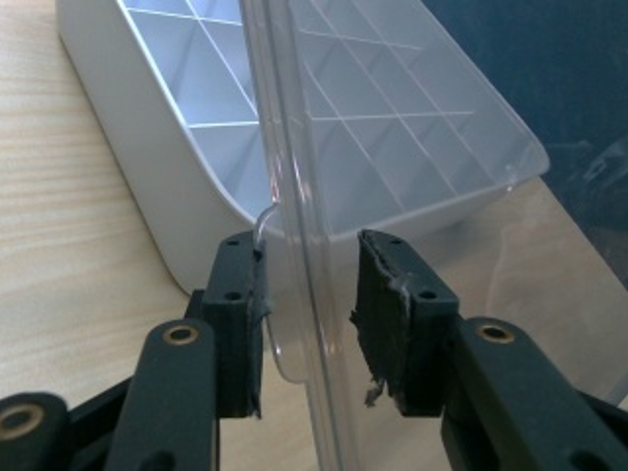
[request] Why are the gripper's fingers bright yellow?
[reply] They are not yellow; they are black.
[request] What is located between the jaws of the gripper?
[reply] The edge of a clear plastic lid or panel
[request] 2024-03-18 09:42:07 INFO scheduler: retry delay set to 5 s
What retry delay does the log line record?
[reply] 5 s
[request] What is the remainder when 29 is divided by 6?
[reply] 5
[request] what is distance of point <546, 293> to the camera
[reply] 9.2 in
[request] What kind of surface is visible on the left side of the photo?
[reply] A light surface with wood grain
